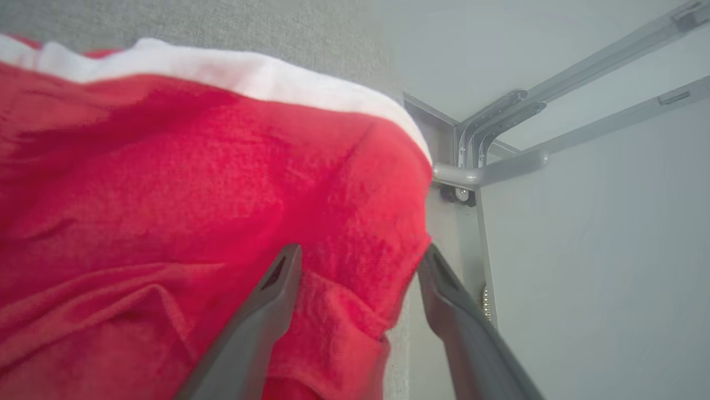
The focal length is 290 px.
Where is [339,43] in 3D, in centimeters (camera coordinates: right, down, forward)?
(-1.2, -11.7, 21.4)

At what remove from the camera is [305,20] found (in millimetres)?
201

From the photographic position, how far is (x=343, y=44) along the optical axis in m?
0.216

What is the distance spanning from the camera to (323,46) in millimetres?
203

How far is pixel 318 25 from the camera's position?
0.681 ft

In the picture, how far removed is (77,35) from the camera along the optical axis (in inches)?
4.60

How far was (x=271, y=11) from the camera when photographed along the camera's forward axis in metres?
0.184

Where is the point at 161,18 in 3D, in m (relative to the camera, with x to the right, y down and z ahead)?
(-0.097, -0.091, 0.140)

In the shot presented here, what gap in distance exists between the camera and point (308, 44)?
19.4cm

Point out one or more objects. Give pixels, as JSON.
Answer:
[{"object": "white band", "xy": [245, 70]}, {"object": "garment", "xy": [187, 185]}]

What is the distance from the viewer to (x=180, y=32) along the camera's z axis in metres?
0.144
